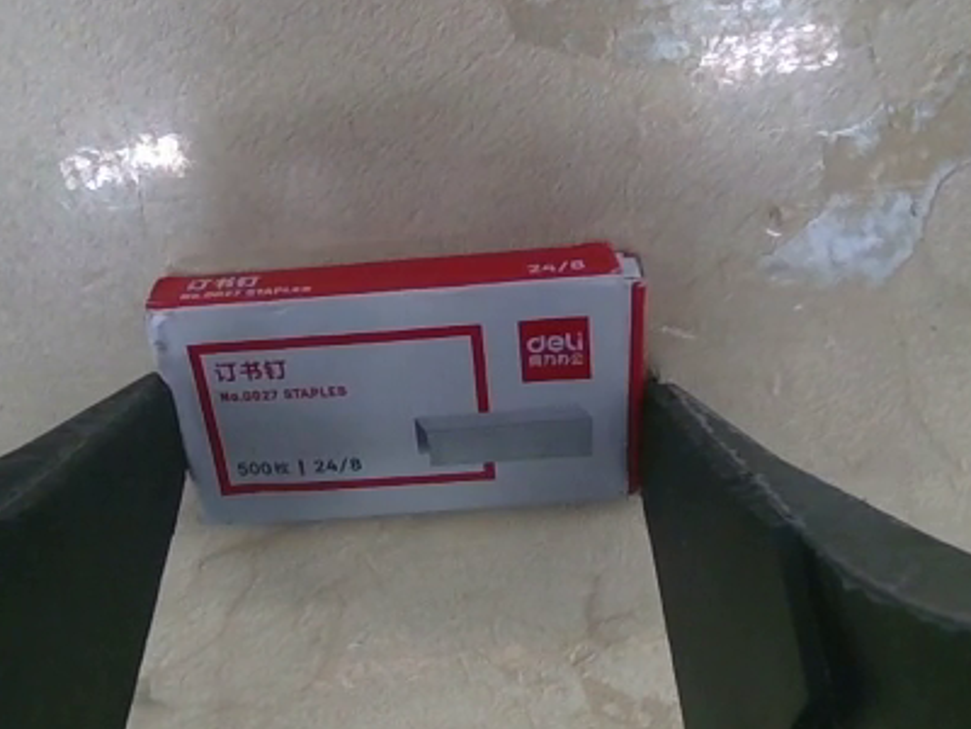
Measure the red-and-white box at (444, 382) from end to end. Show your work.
Physical size ≈ 6.8 cm
Edges: (178, 403), (643, 368)
Apparent size = √((643 − 178)² + (403 − 368)²) = 466 px
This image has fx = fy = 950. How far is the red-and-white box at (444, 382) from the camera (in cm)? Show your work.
Distance = focal length × physical size ÷ apparent size = 950 × 6.8 ÷ 466 = 13.9 cm
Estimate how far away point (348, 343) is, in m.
0.135
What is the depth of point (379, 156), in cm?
13.5
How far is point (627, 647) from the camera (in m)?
0.173
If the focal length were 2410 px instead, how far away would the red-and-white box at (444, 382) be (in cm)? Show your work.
Distance = focal length × physical size ÷ apparent size = 2410 × 6.8 ÷ 466 = 35.2 cm
